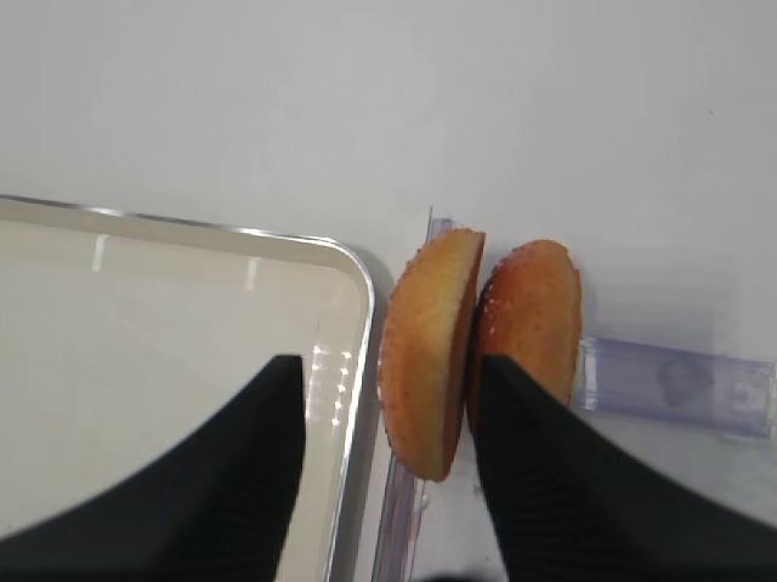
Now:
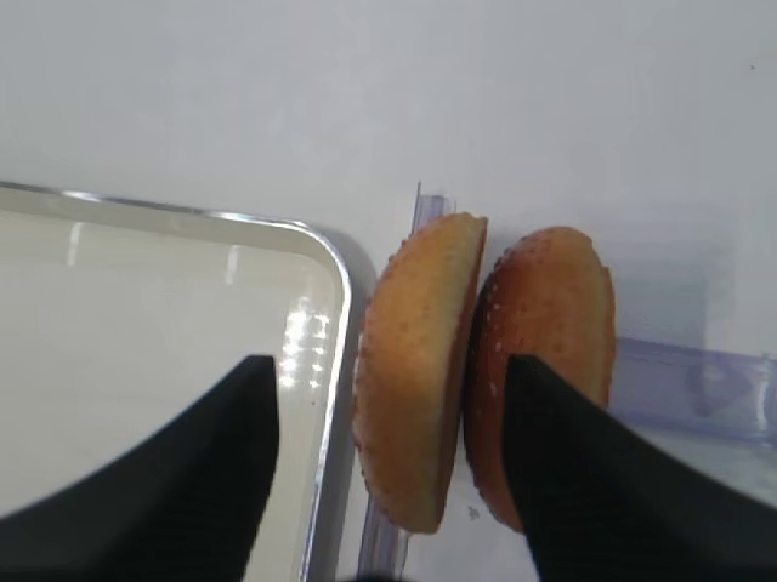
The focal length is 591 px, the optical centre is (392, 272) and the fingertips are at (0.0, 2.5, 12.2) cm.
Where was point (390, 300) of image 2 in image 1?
[407, 291]
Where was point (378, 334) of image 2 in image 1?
[398, 316]
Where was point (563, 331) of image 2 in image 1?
[541, 315]
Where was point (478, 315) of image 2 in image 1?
[478, 309]
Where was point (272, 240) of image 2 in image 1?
[306, 255]
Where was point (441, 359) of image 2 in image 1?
[446, 334]
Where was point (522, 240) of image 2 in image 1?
[513, 251]
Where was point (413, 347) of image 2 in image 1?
[424, 325]
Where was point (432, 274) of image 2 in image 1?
[440, 271]
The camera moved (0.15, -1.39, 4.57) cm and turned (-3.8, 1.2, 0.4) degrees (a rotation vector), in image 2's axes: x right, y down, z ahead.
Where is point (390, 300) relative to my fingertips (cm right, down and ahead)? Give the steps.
Same point in image 1: (407, 291)
Lens distortion: small
Corrected for the turn = (407, 291) rotated by (3.8, -1.2, -0.4) degrees = (395, 252)
Shift in y = 252 - 300 = -48 px
Pixels from centre = 252 - 272 = -20 px
Depth = (focal length * move down - pixels from centre * move ahead) / shift = (591 * (-1.39) - (-20) * 4.57) / (-48) = (-821.49 - (-91.4)) / (-48) = -730.09 / (-48) = 15.2 cm
Right of the camera = (x - centre x) * depth / focal length = (390 - 392) * 15.2 / 591 = -0.1 cm
Down from the camera = (y - centre y) * depth / focal length = (300 - 272) * 15.2 / 591 = 0.7 cm
From the fingertips = (right, down, depth) - fingertips = (-0.1, 0.7, 15.2) - (0.0, 2.5, 12.2) = (-0.1, -1.8, 3.0) cm
Between the fingers? no
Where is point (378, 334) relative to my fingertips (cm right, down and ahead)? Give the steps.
Same point in image 1: (398, 316)
Lens distortion: small
Corrected for the turn = (398, 316) rotated by (3.8, -1.2, -0.4) degrees = (386, 277)
Shift in y = 277 - 334 = -57 px
Pixels from centre = 277 - 272 = 5 px
Depth = (focal length * move down - pixels from centre * move ahead) / shift = (591 * (-1.39) - 5 * 4.57) / (-57) = (-821.49 - 22.85) / (-57) = -844.34 / (-57) = 14.8 cm
Right of the camera = (x - centre x) * depth / focal length = (378 - 392) * 14.8 / 591 = -0.4 cm
Down from the camera = (y - centre y) * depth / focal length = (334 - 272) * 14.8 / 591 = 1.6 cm
From the fingertips = (right, down, depth) - fingertips = (-0.4, 1.6, 14.8) - (0.0, 2.5, 12.2) = (-0.4, -0.9, 2.6) cm
Between the fingers? no
